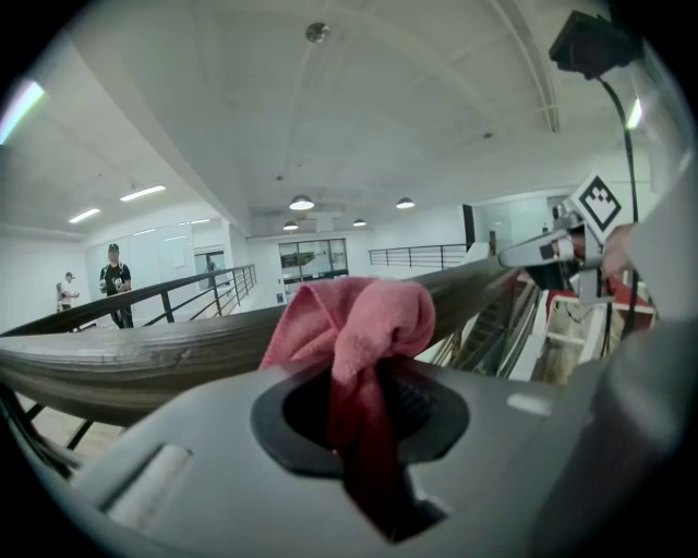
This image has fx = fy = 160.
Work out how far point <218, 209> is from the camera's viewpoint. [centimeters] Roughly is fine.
Somewhere near 244 centimeters.
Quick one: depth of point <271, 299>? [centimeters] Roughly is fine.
Somewhere near 680 centimeters.
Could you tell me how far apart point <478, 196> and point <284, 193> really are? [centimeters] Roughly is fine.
Roughly 601 centimeters in a straight line.
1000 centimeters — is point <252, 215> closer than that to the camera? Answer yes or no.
Yes
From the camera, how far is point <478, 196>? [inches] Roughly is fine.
It's about 139 inches away.
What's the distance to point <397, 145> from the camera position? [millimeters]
That's 3417 millimeters.
